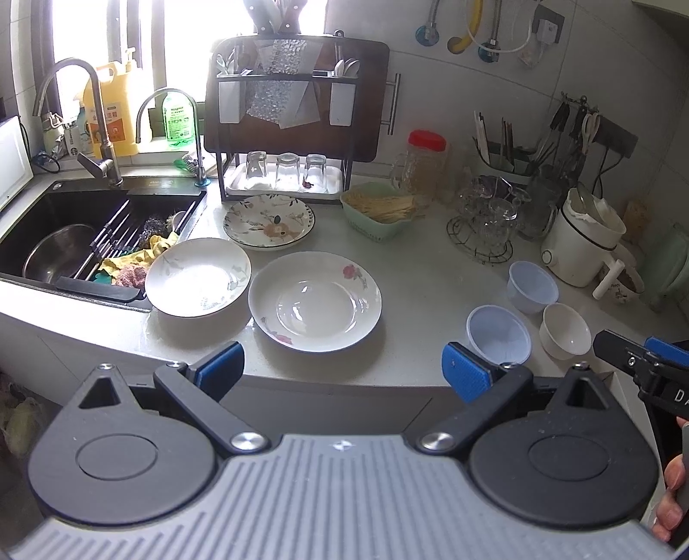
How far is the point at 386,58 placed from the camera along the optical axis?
62.2 cm

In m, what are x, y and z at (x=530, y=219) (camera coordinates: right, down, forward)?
(0.479, -0.129, 0.724)

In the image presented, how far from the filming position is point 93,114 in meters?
0.652

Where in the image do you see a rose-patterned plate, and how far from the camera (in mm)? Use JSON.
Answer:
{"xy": [315, 302], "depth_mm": 524}

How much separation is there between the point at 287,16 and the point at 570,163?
0.781m

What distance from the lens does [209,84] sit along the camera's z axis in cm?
52.2

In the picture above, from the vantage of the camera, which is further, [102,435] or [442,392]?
[442,392]

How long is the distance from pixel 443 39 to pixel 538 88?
0.293 meters

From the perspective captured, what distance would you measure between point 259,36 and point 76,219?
2.695ft

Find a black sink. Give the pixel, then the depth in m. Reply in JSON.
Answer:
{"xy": [86, 224], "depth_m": 0.784}

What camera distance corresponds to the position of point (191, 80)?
0.769 metres

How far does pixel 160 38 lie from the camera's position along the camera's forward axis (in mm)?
655

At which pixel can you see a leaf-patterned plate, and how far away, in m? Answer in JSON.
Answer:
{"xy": [198, 276], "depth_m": 0.540}

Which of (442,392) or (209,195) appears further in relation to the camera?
(209,195)

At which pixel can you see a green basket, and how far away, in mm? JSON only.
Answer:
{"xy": [379, 211], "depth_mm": 640}

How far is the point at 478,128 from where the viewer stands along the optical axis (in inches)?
26.09

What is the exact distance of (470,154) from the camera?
2.404 feet

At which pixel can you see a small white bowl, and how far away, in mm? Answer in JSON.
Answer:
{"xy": [564, 330], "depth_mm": 518}

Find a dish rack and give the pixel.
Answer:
(284, 129)

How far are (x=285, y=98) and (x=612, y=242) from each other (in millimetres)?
771

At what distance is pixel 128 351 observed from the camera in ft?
1.343

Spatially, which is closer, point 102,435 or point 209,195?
point 102,435

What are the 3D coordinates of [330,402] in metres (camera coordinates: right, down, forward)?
(-0.021, 0.201, 0.461)
